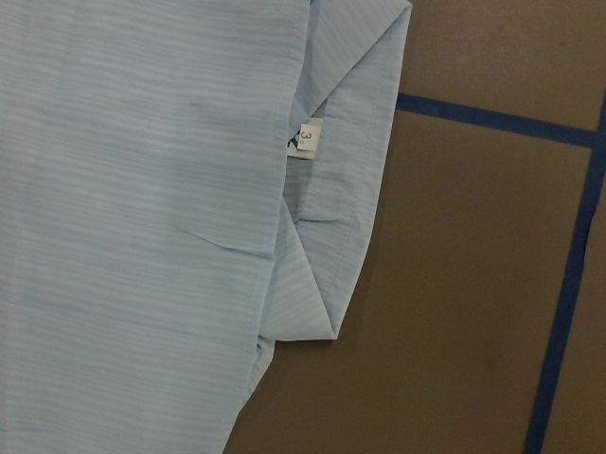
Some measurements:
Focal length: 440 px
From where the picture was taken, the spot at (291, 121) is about 261 millimeters away.
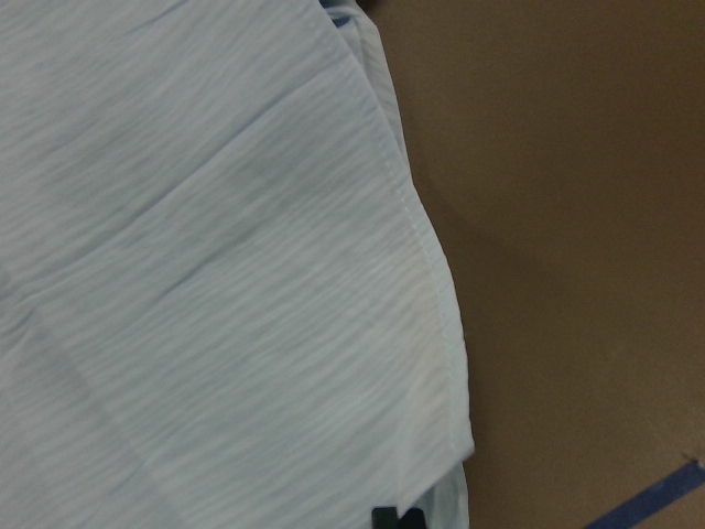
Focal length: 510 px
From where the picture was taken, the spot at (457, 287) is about 201 millimeters away.
